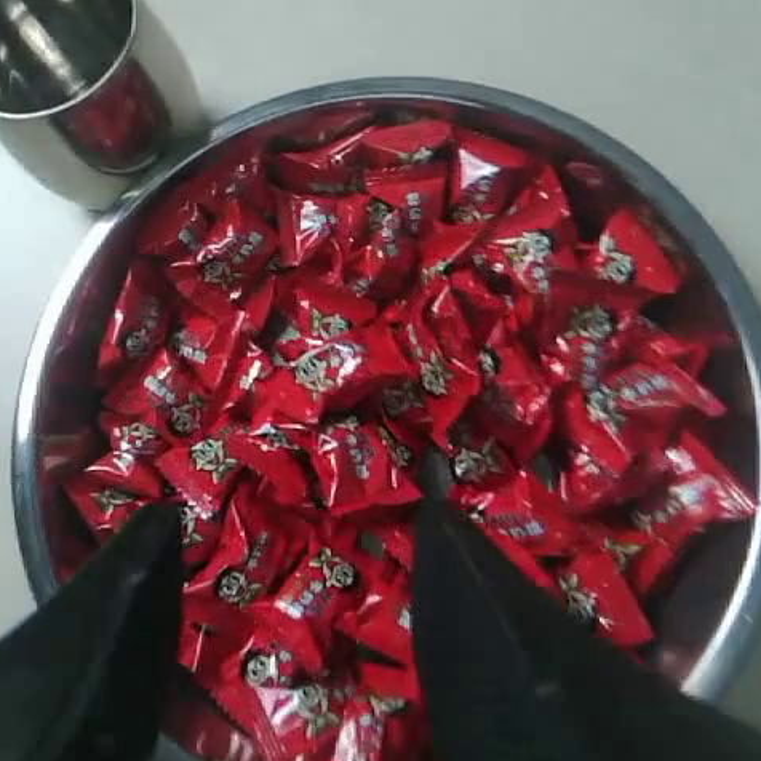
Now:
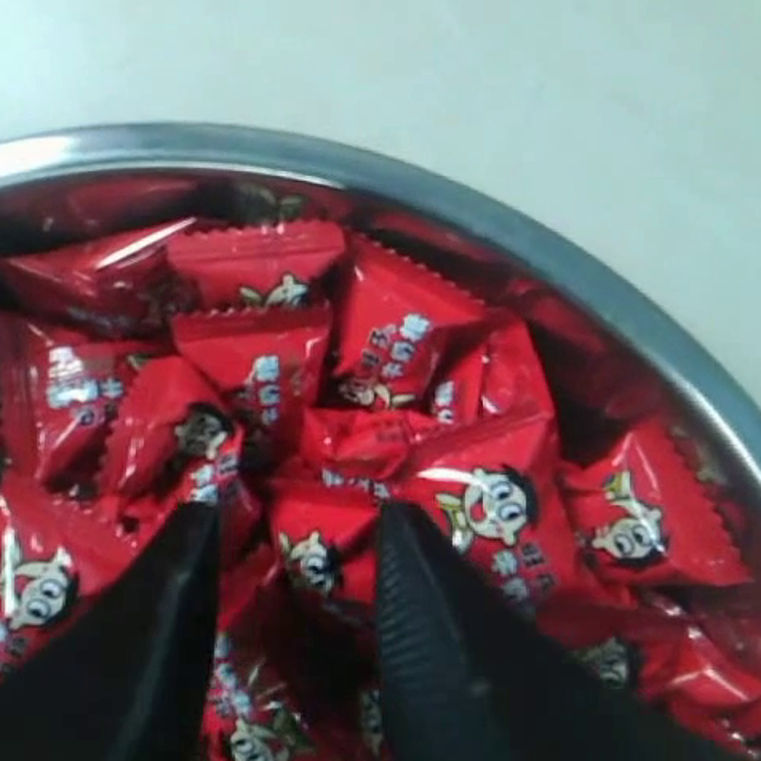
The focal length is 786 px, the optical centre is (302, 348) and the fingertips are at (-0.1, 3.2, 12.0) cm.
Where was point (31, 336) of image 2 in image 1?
[292, 196]
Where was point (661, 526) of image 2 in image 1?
[633, 265]
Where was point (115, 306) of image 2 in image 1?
[335, 178]
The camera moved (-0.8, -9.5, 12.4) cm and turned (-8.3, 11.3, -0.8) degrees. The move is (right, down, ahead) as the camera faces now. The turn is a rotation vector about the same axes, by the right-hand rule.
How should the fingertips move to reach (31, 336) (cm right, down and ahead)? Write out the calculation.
Same point in image 1: (292, 196)
Lens distortion: small
Corrected for the turn = (292, 196) rotated by (8.3, -11.3, 0.8) degrees = (134, 67)
Parallax in y = 67 - 336 = -269 px
Pixels from centre = 67 - 348 = -281 px
Depth = (focal length * move down - pixels from centre * move ahead) / parallax = (786 * (-9.5) - (-281) * 12.4) / (-269) = (-7467 - (-3484.4)) / (-269) = -3982.6 / (-269) = 14.8 cm
Right of the camera = (x - centre x) * depth / focal length = (31 - 302) * 14.8 / 786 = -5.1 cm
Down from the camera = (y - centre y) * depth / focal length = (336 - 348) * 14.8 / 786 = -0.2 cm
Offset = (right, down, depth) - fingertips = (-5.1, -0.2, 14.8) - (-0.1, 3.2, 12.0) = (-5.0, -3.4, 2.8) cm
Between the fingers? no
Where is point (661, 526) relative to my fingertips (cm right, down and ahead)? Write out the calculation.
Same point in image 1: (633, 265)
Lens distortion: small
Corrected for the turn = (633, 265) rotated by (8.3, -11.3, 0.8) degrees = (470, 159)
Parallax in y = 159 - 526 = -367 px
Pixels from centre = 159 - 348 = -189 px
Depth = (focal length * move down - pixels from centre * move ahead) / parallax = (786 * (-9.5) - (-189) * 12.4) / (-367) = (-7467 - (-2343.6)) / (-367) = -5123.4 / (-367) = 14.0 cm
Right of the camera = (x - centre x) * depth / focal length = (661 - 302) * 14.0 / 786 = 6.4 cm
Down from the camera = (y - centre y) * depth / focal length = (526 - 348) * 14.0 / 786 = 3.2 cm
Offset = (right, down, depth) - fingertips = (6.4, 3.2, 14.0) - (-0.1, 3.2, 12.0) = (6.5, 0.0, 2.0) cm
Between the fingers? no
